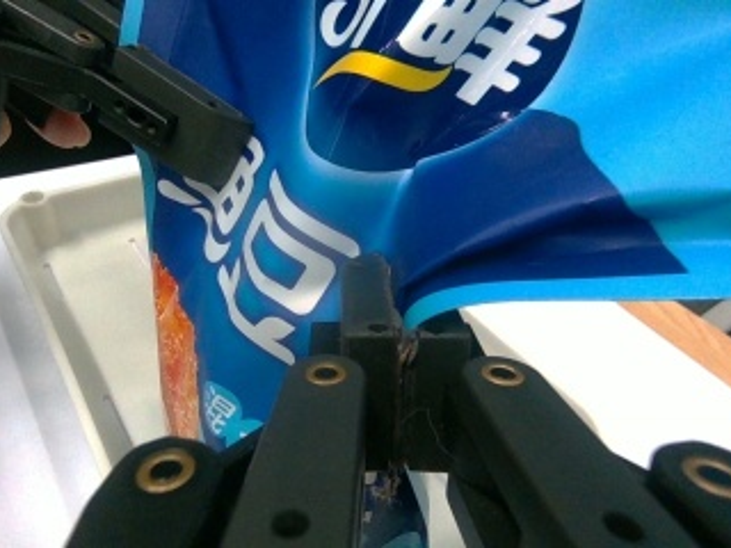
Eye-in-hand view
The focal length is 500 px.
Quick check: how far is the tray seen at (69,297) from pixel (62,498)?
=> Roughly 12.7 cm.
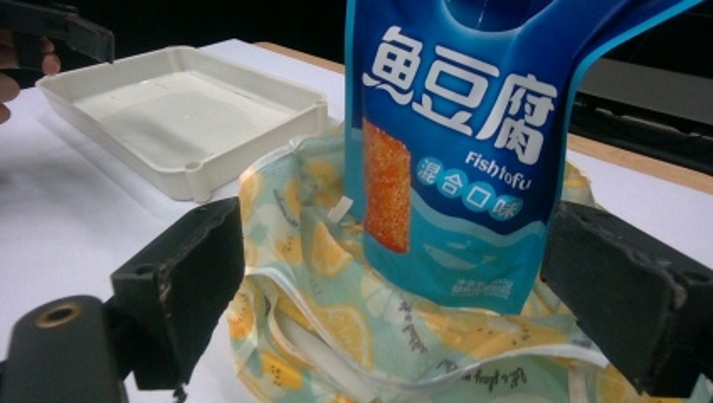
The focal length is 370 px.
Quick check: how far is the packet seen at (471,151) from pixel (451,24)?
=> Roughly 6.4 cm.
